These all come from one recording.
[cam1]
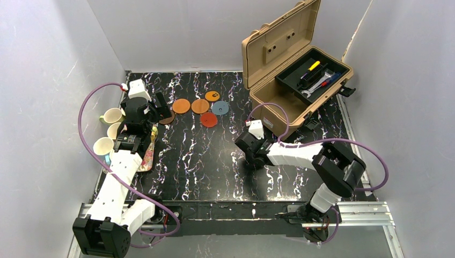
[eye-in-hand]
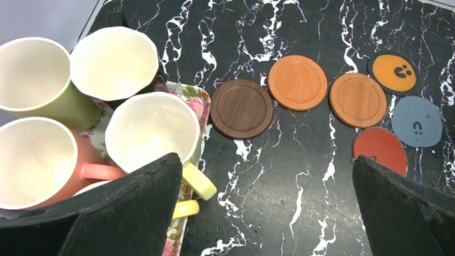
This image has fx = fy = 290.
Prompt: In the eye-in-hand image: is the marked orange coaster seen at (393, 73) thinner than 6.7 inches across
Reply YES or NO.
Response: YES

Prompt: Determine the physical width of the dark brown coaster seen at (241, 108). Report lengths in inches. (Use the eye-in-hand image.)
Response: Measured across, the dark brown coaster seen at (241, 108) comes to 3 inches.

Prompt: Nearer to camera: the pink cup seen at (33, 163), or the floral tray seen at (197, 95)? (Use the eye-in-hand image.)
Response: Of the pink cup seen at (33, 163) and the floral tray seen at (197, 95), the lower depth value goes to the pink cup.

